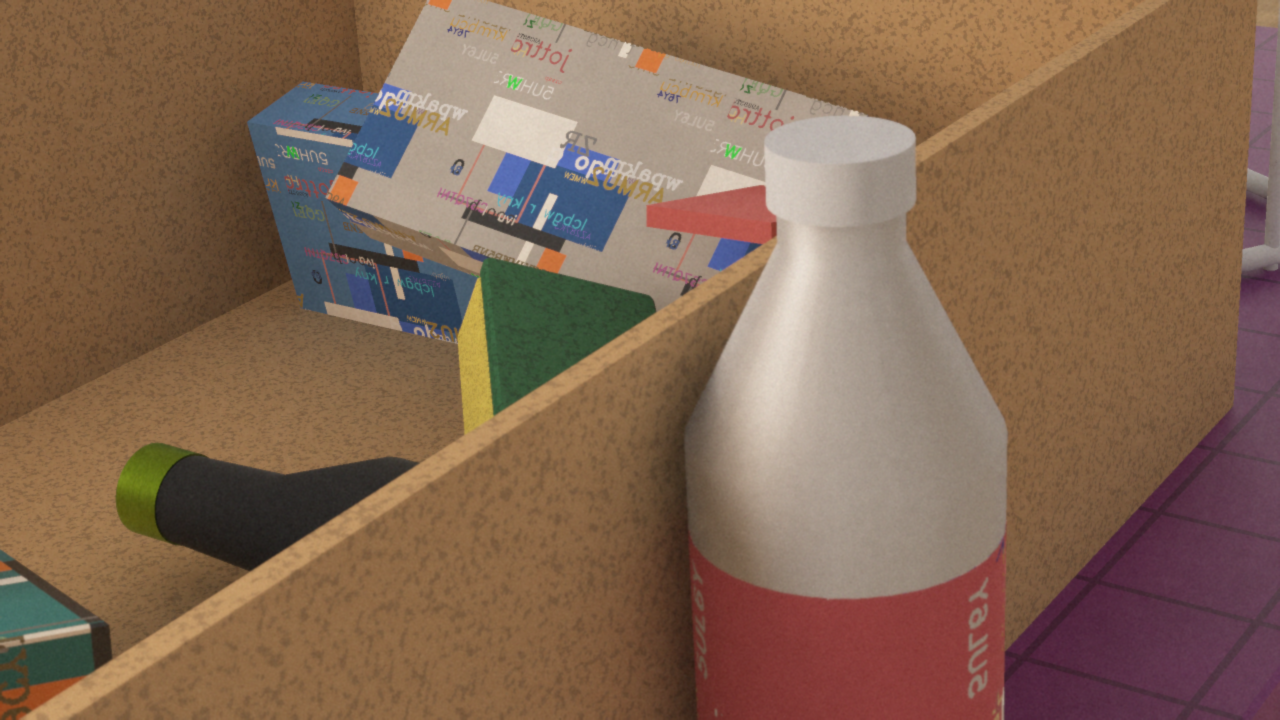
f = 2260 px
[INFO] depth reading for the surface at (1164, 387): 0.75 meters
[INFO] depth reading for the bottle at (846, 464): 0.44 meters
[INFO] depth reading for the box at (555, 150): 0.77 meters
